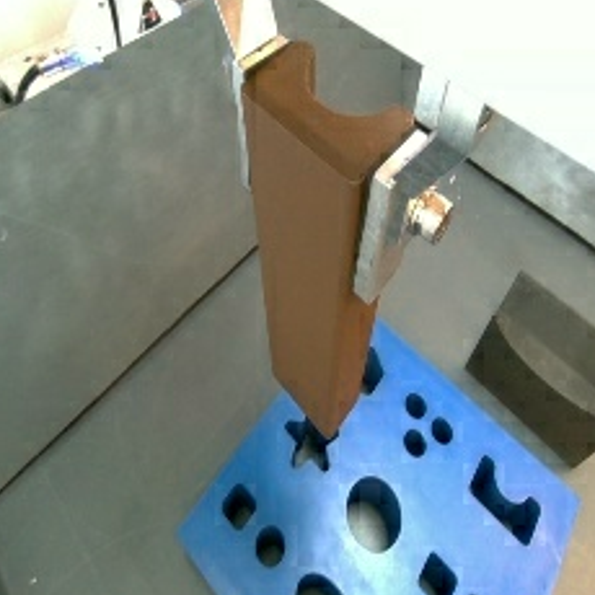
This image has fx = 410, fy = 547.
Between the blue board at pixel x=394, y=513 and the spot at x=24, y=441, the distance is 326mm.
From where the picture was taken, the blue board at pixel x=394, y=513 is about 332mm away.
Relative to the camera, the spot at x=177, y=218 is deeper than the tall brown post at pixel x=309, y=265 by 242mm.
